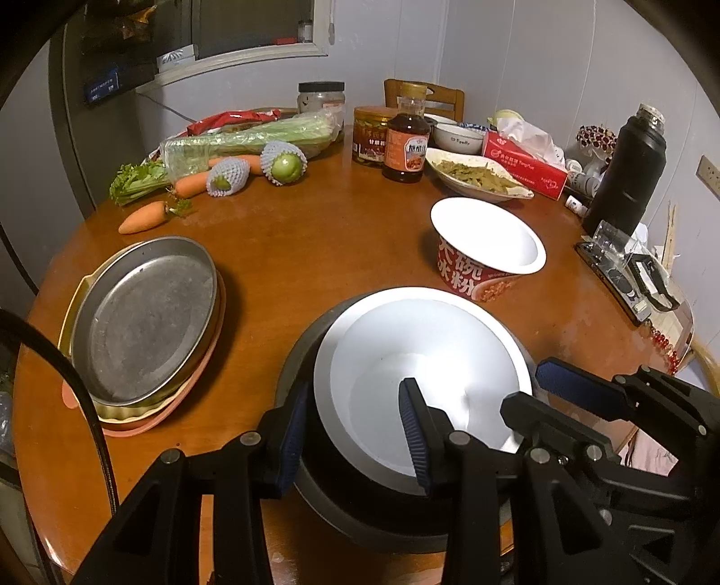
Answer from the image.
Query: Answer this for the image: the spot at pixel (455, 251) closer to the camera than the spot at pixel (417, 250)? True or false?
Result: True
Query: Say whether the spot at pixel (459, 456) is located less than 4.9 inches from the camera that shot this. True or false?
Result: True
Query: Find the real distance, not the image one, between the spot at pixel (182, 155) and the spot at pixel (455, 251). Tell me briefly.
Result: Just about 16 inches.
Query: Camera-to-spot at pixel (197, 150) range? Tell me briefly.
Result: Roughly 12 inches.
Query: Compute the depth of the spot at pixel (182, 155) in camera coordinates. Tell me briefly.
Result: Depth: 12 inches.
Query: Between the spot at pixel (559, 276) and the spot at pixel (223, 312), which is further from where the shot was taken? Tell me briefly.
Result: It's the spot at pixel (559, 276).
